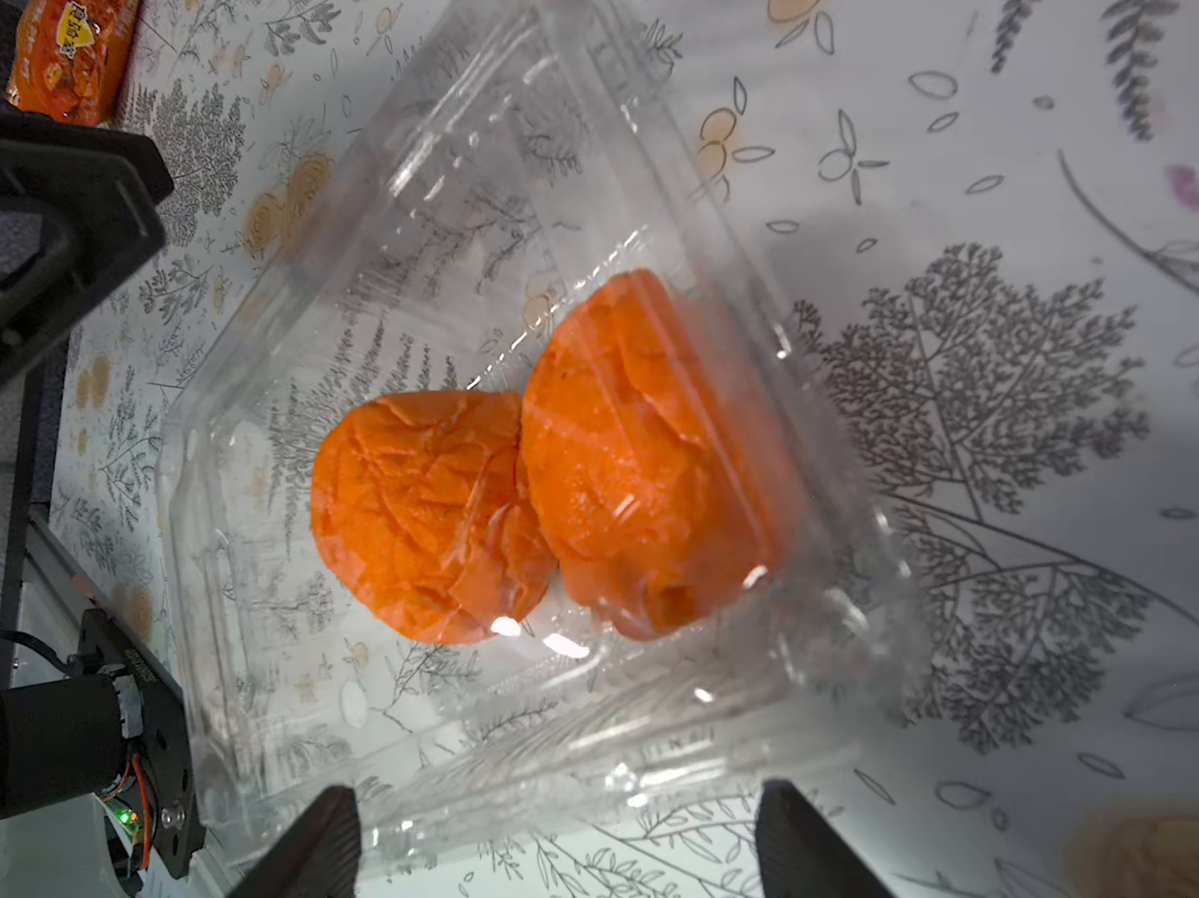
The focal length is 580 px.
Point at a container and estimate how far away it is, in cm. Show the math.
Pixel: (516, 183)
Edges: (414, 57), (583, 814)
Span in the image = √((583 − 414)² + (814 − 57)²) = 776 px
Actual span ≈ 25.2 cm
Depth = focal length × actual span ÷ span in the image = 580 × 25.2 ÷ 776 = 18.8 cm
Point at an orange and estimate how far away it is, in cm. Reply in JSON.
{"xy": [423, 518], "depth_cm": 12.8}
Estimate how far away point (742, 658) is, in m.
0.138
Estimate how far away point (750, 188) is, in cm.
14.2
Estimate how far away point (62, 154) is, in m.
0.098
